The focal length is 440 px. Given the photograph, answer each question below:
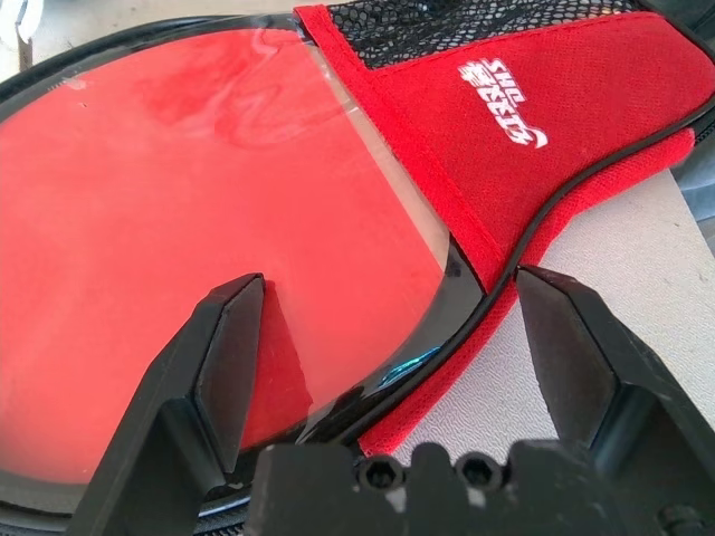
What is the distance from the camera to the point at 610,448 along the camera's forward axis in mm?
78

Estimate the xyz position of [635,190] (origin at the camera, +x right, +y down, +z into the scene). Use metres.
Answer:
(0.101, -0.030, 0.161)

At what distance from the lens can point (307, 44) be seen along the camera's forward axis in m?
0.177

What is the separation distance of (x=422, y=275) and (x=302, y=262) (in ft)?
0.119

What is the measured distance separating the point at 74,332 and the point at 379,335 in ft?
0.295

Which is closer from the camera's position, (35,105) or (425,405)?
(425,405)

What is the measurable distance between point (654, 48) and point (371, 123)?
0.363 feet

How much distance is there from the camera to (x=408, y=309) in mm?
126

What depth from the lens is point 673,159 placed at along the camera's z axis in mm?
147

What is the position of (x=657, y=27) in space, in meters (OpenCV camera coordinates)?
(0.116, -0.095, 0.170)

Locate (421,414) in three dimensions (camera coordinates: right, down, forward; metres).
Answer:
(0.016, 0.037, 0.114)

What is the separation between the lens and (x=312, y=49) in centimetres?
17.5

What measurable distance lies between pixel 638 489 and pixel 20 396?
0.149m

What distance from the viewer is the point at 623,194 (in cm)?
15.9

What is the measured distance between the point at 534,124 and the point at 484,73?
0.093 ft

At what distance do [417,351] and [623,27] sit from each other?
154 millimetres

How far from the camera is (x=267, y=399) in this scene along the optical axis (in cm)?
11.7

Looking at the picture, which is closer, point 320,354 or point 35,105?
point 320,354

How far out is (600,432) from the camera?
78 millimetres

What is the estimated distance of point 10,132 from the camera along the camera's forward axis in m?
0.167
